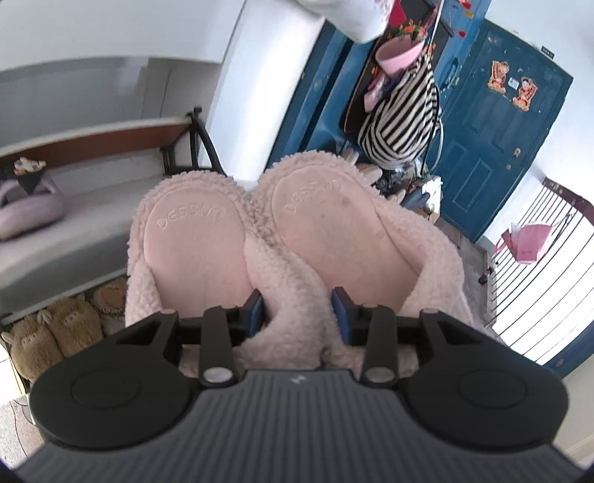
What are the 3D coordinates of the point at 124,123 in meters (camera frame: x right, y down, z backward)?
(-0.239, -0.154, -0.316)

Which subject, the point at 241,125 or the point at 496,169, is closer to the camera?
the point at 241,125

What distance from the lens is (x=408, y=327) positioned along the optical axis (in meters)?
0.086

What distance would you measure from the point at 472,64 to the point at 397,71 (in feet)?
6.693

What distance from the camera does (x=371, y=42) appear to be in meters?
0.559

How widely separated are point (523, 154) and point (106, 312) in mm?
2877

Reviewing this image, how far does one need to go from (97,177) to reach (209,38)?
11.62 inches

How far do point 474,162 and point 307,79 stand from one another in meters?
2.309

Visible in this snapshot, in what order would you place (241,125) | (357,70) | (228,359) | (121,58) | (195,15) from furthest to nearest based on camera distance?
1. (357,70)
2. (241,125)
3. (121,58)
4. (195,15)
5. (228,359)

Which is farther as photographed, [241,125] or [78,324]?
[241,125]

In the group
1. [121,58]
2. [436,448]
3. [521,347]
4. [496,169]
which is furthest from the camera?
[496,169]

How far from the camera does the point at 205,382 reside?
0.060m

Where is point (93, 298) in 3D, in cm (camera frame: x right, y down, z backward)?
(-39.8, 12.9, -43.2)

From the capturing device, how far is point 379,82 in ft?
2.135

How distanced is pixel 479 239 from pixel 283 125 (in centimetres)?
252.0

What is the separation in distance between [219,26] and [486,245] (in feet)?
9.265

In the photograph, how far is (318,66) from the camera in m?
0.502

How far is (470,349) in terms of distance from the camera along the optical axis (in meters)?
0.064

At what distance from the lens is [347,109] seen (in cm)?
69.3

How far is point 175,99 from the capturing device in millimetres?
445

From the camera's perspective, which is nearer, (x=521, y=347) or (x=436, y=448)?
(x=436, y=448)

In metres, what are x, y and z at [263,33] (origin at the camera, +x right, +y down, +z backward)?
(-0.052, -0.332, -0.375)

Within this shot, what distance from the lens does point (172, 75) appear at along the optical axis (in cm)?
43.9
